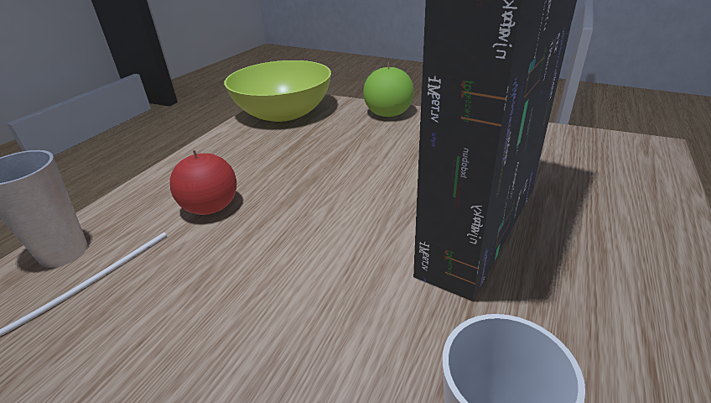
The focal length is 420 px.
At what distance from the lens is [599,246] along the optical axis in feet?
1.394

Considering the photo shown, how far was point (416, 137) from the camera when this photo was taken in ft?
2.115

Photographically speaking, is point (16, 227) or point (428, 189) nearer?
point (428, 189)

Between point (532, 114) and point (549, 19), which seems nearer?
point (549, 19)

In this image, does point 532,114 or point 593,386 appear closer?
point 593,386

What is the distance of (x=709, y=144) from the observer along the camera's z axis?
2.242 metres

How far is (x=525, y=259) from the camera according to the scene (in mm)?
415

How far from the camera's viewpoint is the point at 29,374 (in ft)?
1.096

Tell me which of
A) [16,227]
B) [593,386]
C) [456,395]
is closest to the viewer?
[456,395]

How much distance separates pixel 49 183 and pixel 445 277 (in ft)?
1.260

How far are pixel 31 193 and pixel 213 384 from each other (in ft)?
0.821

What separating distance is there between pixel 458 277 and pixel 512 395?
124 mm

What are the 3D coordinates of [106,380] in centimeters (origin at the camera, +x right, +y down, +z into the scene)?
(-19.5, 14.0, 32.7)

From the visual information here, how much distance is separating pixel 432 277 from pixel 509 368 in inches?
5.61

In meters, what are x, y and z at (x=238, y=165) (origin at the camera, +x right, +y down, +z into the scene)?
(-0.167, -0.051, 0.598)

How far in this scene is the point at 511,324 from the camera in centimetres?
23.3

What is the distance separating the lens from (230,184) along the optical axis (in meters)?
0.483

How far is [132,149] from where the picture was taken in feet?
8.311

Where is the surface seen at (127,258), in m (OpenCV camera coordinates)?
(-0.239, 0.059, 0.438)

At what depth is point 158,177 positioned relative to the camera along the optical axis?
0.581m

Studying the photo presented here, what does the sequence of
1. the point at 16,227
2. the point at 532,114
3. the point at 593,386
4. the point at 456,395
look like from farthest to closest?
the point at 16,227, the point at 532,114, the point at 593,386, the point at 456,395

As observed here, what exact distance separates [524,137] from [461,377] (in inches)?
8.31

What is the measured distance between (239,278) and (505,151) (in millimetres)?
272
